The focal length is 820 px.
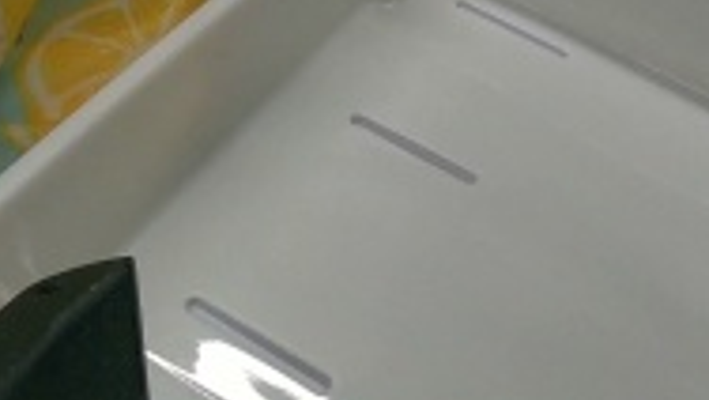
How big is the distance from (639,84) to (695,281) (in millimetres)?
62

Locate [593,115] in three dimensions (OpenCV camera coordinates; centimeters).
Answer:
(6.3, -2.2, 21.4)

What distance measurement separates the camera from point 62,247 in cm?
16.2

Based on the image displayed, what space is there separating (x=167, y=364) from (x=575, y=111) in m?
0.121

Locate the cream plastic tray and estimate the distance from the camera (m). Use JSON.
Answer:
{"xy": [661, 1], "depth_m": 0.211}

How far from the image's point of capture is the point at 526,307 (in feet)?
0.585

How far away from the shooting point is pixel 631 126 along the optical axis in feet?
0.698

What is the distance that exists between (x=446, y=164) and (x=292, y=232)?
0.042 metres

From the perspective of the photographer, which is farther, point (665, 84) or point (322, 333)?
point (665, 84)

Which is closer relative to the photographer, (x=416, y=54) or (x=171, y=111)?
(x=171, y=111)

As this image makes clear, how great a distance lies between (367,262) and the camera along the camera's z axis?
0.182 meters

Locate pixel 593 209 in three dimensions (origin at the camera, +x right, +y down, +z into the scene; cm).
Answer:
(5.8, 0.2, 19.6)

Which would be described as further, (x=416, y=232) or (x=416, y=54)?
(x=416, y=54)

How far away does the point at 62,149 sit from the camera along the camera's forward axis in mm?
150

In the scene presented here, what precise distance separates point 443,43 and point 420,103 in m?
0.024

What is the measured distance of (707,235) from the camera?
194 millimetres

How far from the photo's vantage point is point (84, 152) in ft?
0.508

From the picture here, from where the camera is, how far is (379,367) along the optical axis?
16.7cm
